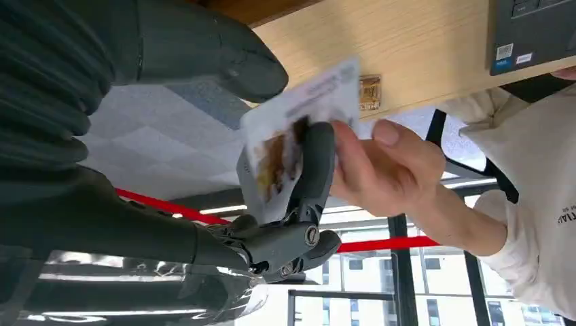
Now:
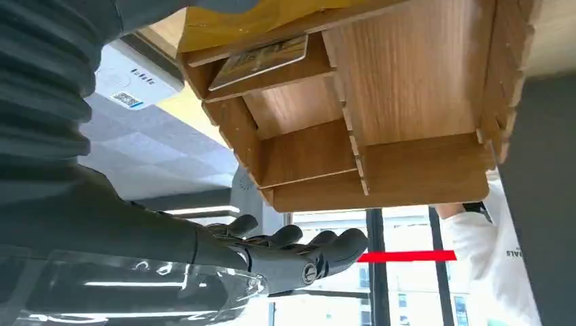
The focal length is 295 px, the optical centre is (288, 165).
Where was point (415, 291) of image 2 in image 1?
[446, 294]
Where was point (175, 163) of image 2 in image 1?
[187, 160]
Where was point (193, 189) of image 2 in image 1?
[208, 190]
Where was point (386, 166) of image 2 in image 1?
out of view
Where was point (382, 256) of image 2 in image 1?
[402, 242]
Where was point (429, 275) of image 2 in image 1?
[459, 276]
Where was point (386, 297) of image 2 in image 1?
[413, 299]
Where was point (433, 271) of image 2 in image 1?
[463, 271]
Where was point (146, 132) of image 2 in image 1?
[155, 125]
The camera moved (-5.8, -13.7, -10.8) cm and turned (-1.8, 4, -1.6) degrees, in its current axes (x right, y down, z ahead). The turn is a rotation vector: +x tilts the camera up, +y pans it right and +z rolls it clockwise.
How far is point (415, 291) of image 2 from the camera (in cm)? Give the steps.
Match in image 1: (446, 294)
Lens distortion: small
Corrected for the turn = (446, 294) rotated by (1.8, -4, 1.6) degrees = (415, 283)
Disparity in y = 283 - 291 = -8 px, too small to triangulate
Depth: about 326.5 cm
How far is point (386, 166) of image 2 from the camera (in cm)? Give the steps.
Match in image 1: out of view, so can't triangulate
Depth: about 27.1 cm
